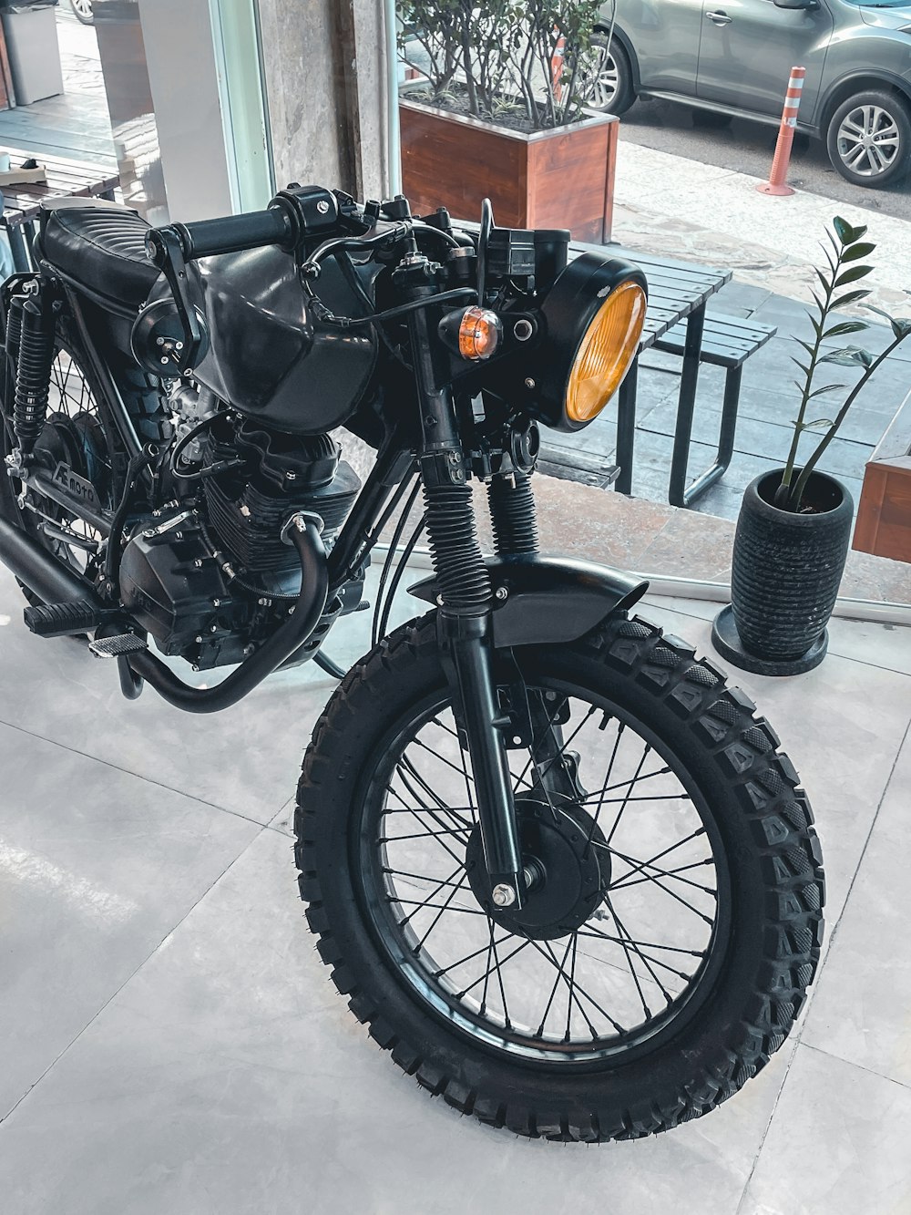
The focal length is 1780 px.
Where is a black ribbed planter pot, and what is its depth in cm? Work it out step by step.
Position in the image: (785, 576)
Endpoints: (758, 674), (812, 474)
Size in the image = sqrt((812 - 758)^2 + (674 - 474)^2) = 207 px
True size ≈ 32.6 cm
Distance = focal length * true size / size in the image = 1780 * 32.6 / 207 = 280.3 cm
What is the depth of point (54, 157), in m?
3.282
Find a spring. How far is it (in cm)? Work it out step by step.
Position in the image: (33, 375)
Endpoints: (27, 455), (38, 303)
Size in the image = sqrt((38 - 27)^2 + (455 - 303)^2) = 152 px
True size ≈ 21.4 cm
Distance = focal length * true size / size in the image = 1780 * 21.4 / 152 = 250.6 cm
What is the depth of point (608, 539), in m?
3.179
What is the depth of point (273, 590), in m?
2.276
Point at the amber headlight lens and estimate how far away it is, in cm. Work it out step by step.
Position in the image: (585, 340)
Endpoints: (548, 426), (619, 258)
Size in the image = sqrt((619 - 548)^2 + (426 - 258)^2) = 182 px
True size ≈ 18.9 cm
Distance = focal length * true size / size in the image = 1780 * 18.9 / 182 = 184.8 cm
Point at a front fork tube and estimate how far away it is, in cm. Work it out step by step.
Position in the image: (465, 613)
Endpoints: (417, 263), (509, 905)
Size in the image = sqrt((509 - 417)^2 + (905 - 263)^2) = 649 px
True size ≈ 71.2 cm
Distance = focal length * true size / size in the image = 1780 * 71.2 / 649 = 195.3 cm
